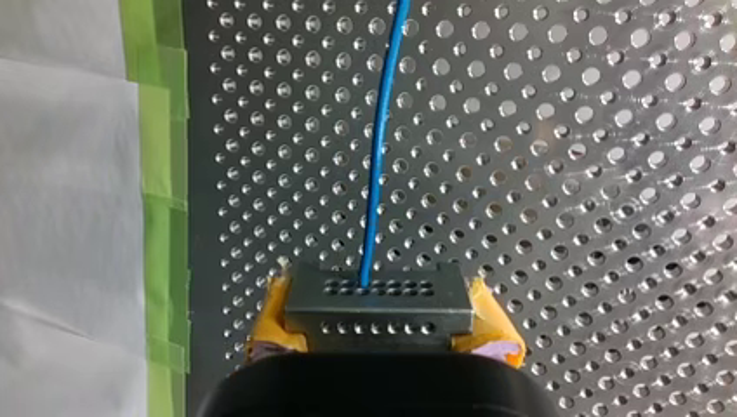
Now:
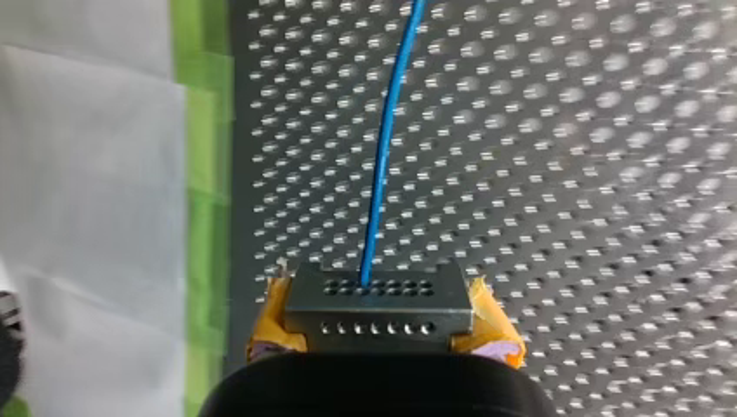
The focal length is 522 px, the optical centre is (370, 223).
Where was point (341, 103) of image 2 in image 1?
[308, 93]
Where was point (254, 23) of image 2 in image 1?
[214, 11]
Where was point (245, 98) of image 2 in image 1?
[203, 93]
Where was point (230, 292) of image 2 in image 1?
[194, 304]
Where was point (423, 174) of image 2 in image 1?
[396, 166]
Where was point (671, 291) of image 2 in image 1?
[661, 278]
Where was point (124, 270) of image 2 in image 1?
[76, 286]
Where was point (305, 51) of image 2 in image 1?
[267, 39]
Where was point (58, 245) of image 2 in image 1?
[4, 263]
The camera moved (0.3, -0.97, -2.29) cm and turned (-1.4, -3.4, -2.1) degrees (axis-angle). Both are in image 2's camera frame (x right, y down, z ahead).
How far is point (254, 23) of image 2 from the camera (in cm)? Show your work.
Match in image 1: (214, 11)
Lens distortion: small
Corrected for the turn = (214, 11) rotated by (1.4, 3.4, 2.1) degrees = (254, -6)
Shift in y = -6 - 23 = -29 px
Pixels from centre = -6 - 223 = -229 px
Depth = (focal length · move down - pixels from centre · move ahead) / shift = (522 · (-0.97) - (-229) · (-2.29)) / (-29) = (-506.34 - 524.41) / (-29) = -1030.75 / (-29) = 35.5 cm
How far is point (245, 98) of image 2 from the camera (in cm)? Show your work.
Match in image 1: (203, 93)
Lens distortion: small
Corrected for the turn = (203, 93) rotated by (1.4, 3.4, 2.1) degrees = (241, 76)
Shift in y = 76 - 98 = -22 px
Pixels from centre = 76 - 223 = -147 px
Depth = (focal length · move down - pixels from centre · move ahead) / shift = (522 · (-0.97) - (-147) · (-2.29)) / (-22) = (-506.34 - 336.63) / (-22) = -842.97 / (-22) = 38.3 cm
